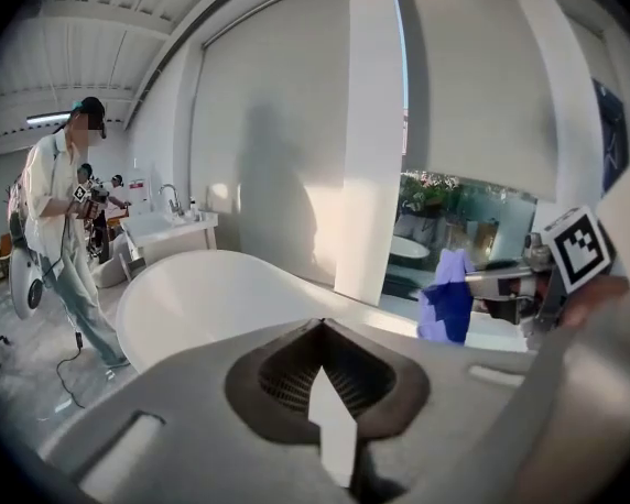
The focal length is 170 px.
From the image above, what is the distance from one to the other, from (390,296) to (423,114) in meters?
0.845

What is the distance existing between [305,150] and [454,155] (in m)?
0.680

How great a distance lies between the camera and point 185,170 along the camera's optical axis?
1.140 metres

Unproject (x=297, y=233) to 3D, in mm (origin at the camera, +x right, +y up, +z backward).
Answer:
(-94, 99, -901)

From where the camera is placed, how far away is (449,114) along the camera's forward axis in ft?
1.405

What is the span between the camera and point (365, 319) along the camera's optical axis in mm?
673

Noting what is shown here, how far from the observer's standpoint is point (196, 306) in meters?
0.677

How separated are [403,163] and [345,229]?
394mm

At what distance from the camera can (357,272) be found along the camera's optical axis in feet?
2.248

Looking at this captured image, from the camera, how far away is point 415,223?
0.694 meters

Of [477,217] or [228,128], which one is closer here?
[477,217]

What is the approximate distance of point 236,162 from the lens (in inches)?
36.44

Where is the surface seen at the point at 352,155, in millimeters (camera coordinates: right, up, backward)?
(137, 352, -538)

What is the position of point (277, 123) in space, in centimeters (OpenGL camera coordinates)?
(-21.4, 69.0, -74.4)

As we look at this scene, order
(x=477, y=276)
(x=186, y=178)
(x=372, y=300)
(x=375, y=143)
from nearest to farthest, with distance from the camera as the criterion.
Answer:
(x=477, y=276), (x=375, y=143), (x=372, y=300), (x=186, y=178)

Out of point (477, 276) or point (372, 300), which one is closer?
point (477, 276)

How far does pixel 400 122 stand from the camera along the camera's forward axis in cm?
42.8

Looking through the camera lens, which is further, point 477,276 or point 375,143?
point 375,143

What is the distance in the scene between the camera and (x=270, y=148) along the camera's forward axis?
80.4 centimetres

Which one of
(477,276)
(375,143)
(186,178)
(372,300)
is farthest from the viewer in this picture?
(186,178)

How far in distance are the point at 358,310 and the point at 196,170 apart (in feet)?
5.069

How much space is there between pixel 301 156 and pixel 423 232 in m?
0.705

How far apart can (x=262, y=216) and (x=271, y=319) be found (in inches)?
23.60
